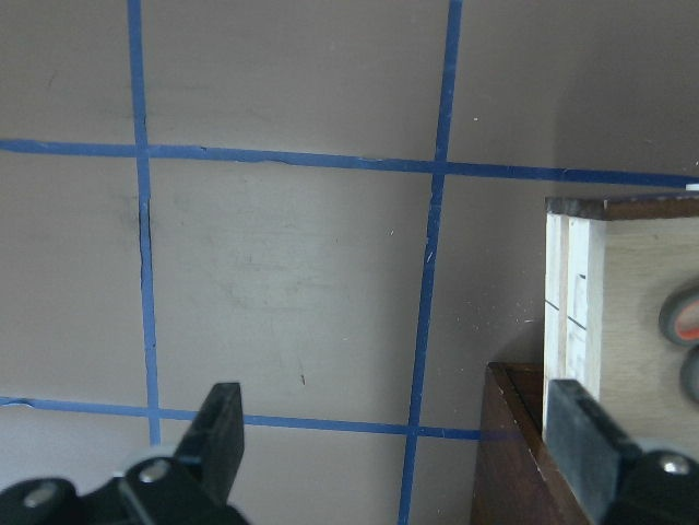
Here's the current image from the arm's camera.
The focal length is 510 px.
Seen from the camera, the point at (14,286) lies at a depth of forty-four centimetres.
The point at (106,464) is at a depth of forty-eight centimetres.
The picture puts the point at (441,280) at a depth of forty-three centimetres.
The picture puts the point at (187,212) at a depth of forty-two centimetres.
The point at (288,398) lies at roughly forty-six centimetres from the camera.
